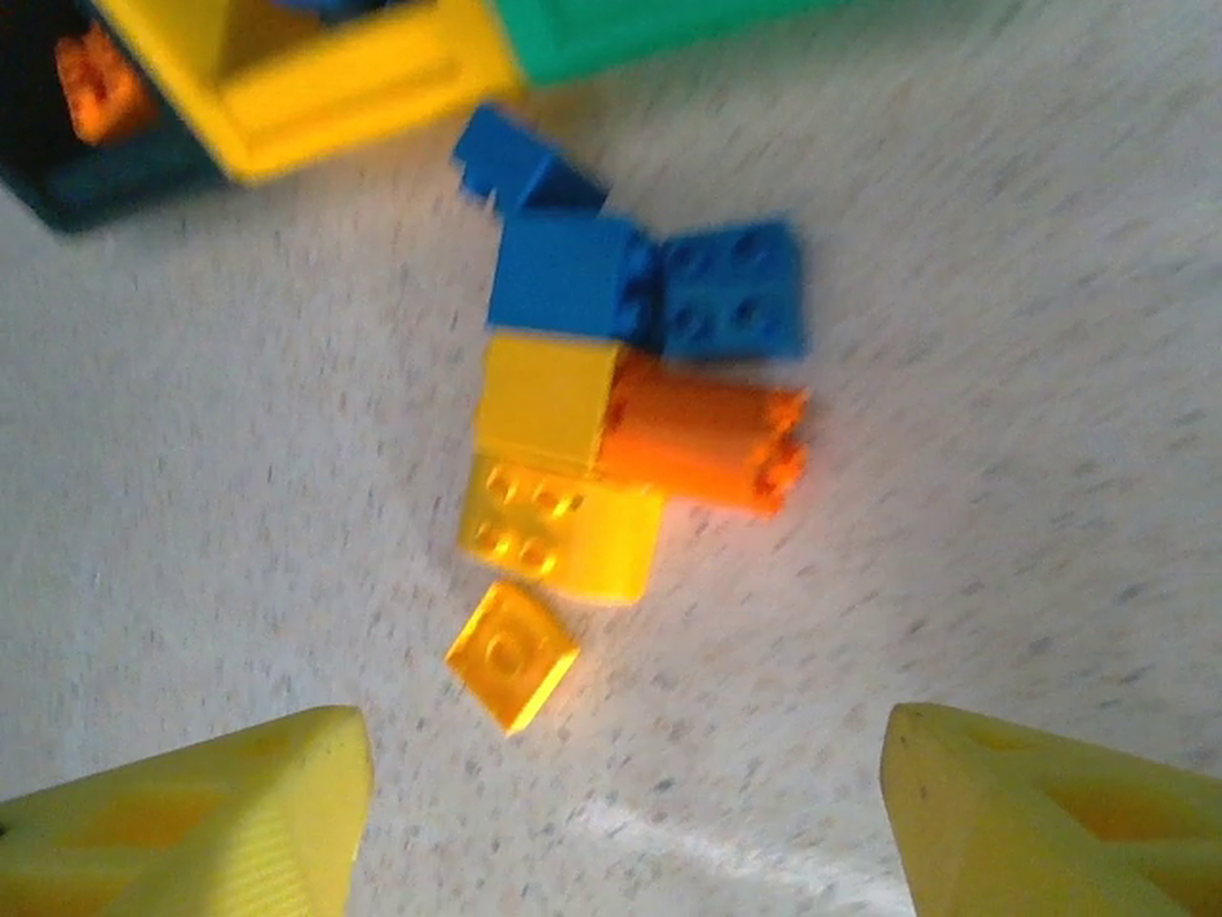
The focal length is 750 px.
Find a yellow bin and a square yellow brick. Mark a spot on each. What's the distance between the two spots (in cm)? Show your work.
Yellow bin: pixel (277, 90), depth: about 22.8 cm
Square yellow brick: pixel (510, 654), depth: about 21.8 cm
Gap in the image plane: about 18.5 cm
Depth gap = 22.8 - 21.8 = 1.0 cm
Total distance = sqrt(gap in the image plane^2 + depth gap^2) = sqrt(18.5^2 + 1.0^2) = 18.5 cm
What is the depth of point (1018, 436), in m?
0.169
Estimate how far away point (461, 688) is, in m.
0.241
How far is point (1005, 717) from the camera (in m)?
0.168
